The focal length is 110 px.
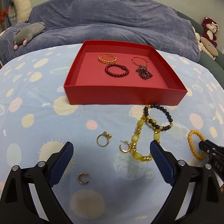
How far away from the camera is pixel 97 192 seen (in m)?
0.12

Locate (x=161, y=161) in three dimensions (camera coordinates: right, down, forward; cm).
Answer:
(4.5, 4.5, 8.1)

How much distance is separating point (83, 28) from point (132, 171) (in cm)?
106.0

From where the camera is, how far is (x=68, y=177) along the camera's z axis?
4.88 inches

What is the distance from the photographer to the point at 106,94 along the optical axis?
0.18 metres

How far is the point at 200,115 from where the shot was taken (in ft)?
0.69

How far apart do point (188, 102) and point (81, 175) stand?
29.7 cm

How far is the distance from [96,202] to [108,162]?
6.6 centimetres

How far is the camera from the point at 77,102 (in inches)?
7.52

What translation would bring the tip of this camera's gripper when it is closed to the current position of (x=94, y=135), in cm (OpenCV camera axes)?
(-2.7, 0.3, 3.6)

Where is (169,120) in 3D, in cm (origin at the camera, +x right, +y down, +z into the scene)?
(11.8, 1.7, 19.2)

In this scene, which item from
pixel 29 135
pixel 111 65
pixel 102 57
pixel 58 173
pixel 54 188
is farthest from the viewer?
pixel 102 57

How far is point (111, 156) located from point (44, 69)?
0.31m

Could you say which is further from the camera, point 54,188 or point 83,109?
point 83,109

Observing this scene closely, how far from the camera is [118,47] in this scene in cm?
31.8

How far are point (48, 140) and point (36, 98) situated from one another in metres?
0.11

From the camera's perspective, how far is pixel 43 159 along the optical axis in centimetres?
13.3

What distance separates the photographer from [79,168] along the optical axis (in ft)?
0.44

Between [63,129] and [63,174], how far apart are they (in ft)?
0.25

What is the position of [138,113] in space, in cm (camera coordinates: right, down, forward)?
(5.0, 0.3, 19.7)

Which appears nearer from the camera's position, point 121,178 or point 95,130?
point 121,178

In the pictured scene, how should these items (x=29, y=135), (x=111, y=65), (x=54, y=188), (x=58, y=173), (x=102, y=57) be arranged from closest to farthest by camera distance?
1. (x=58, y=173)
2. (x=54, y=188)
3. (x=29, y=135)
4. (x=111, y=65)
5. (x=102, y=57)

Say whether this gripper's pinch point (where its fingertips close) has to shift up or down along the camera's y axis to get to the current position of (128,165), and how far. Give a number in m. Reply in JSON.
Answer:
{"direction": "down", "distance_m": 0.046}

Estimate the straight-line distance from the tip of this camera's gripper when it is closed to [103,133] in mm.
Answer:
41

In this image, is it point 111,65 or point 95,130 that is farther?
point 111,65

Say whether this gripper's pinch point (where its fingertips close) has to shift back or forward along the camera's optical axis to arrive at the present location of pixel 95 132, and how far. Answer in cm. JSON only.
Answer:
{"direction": "forward", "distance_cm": 4.0}

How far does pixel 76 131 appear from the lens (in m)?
0.17
